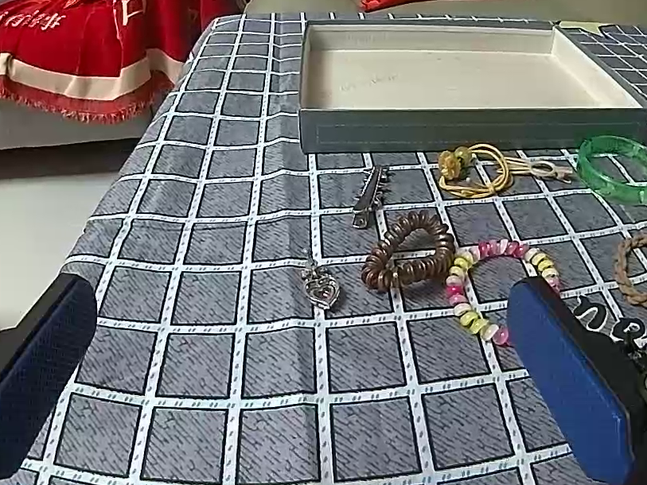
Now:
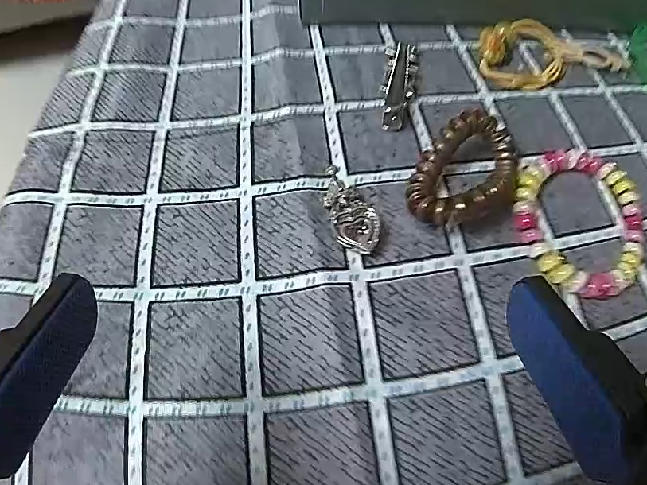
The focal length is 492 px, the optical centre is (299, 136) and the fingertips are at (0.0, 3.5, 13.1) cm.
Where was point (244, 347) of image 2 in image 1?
[232, 366]
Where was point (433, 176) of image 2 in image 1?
[384, 259]
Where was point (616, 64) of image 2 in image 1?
[561, 173]
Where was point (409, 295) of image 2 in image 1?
[356, 338]
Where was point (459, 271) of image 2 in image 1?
[397, 323]
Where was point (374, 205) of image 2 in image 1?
[338, 278]
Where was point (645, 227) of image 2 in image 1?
[565, 296]
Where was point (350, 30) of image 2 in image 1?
[340, 156]
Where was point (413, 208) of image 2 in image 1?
[364, 279]
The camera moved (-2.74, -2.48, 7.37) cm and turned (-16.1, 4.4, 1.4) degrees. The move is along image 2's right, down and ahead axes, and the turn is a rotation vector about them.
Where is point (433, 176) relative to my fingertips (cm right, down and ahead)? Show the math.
In image 1: (384, 259)
Lens distortion: small
Corrected for the turn = (384, 259) rotated by (16.1, -4.4, -1.4) degrees = (345, 116)
Disparity in x = 345 - 433 = -88 px
Pixels from centre = 345 - 299 = 46 px
Depth = (focal length × move right - pixels from centre × move ahead) / disparity = (492 × (-2.74) - 46 × 7.37) / (-88) = (-1348.08 - 339.02) / (-88) = -1687.1 / (-88) = 19.2 cm
Right of the camera ≈ 5.4 cm
Down from the camera ≈ 1.6 cm
Offset = (right, down, depth) - fingertips = (5.4, 1.6, 19.2) - (0.0, 3.5, 13.1) = (5.4, -1.9, 6.1) cm
Between the fingers? no
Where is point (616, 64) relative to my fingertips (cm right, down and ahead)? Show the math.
In image 1: (561, 173)
Lens distortion: too large to triangulate
Estimated depth ≈ 24.3 cm
Right of the camera ≈ 18.6 cm
Down from the camera ≈ -4.2 cm
Offset = (right, down, depth) - fingertips = (18.6, -4.2, 24.3) - (0.0, 3.5, 13.1) = (18.6, -7.7, 11.2) cm
Between the fingers? no
